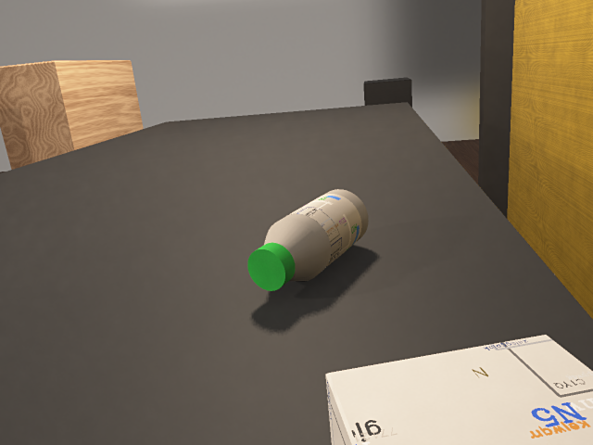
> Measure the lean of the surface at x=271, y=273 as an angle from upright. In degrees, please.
0°
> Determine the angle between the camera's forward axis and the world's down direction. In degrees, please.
73°
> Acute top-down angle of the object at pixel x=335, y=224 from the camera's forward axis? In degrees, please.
31°
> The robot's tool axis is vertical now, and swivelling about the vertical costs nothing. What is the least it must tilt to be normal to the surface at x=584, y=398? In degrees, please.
0°
